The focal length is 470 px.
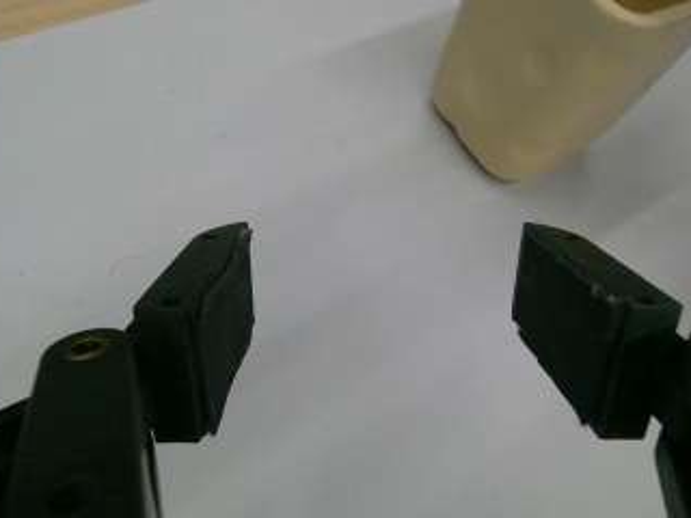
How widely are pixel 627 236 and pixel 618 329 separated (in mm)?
222

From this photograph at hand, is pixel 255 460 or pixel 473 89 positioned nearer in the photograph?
pixel 255 460

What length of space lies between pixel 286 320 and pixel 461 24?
0.536 ft

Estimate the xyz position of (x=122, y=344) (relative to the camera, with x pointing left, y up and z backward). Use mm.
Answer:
(34, -13, -72)

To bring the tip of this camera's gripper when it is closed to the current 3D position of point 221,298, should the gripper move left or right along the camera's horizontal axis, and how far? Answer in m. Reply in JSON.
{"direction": "left", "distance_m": 0.029}

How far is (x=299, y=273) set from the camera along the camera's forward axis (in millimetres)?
227

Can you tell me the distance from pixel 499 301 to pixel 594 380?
15.9 cm

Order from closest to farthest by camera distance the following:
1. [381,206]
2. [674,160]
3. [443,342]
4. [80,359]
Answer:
[80,359], [443,342], [381,206], [674,160]

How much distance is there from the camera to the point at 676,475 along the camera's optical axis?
66mm

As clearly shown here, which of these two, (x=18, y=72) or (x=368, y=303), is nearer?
(x=368, y=303)

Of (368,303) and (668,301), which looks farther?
(368,303)

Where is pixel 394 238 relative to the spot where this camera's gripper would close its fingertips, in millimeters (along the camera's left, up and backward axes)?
(-18, 6, -133)

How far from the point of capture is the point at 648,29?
0.533ft

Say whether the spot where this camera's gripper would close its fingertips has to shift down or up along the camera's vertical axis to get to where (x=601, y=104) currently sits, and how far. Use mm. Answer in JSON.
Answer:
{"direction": "up", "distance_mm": 63}

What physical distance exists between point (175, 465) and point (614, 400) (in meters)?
0.167

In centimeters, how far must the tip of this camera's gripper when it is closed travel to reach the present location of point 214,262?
3.8

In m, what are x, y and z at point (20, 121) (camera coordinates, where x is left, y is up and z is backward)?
(0.165, 0.070, -0.241)

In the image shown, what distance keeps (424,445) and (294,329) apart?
0.251 feet

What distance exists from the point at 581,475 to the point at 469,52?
20.3 cm

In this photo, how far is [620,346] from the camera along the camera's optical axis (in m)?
0.074

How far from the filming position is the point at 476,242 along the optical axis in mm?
246

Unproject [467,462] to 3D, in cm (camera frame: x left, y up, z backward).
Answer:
(-5.3, -8.8, -20.1)

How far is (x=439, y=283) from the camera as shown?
23.4 cm

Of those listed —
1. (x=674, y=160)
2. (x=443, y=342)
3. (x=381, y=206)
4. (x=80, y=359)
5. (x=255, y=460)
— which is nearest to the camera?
(x=80, y=359)

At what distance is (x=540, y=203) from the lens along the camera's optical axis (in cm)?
26.1

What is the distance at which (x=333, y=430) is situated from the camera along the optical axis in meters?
0.200

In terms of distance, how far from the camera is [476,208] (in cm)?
25.5
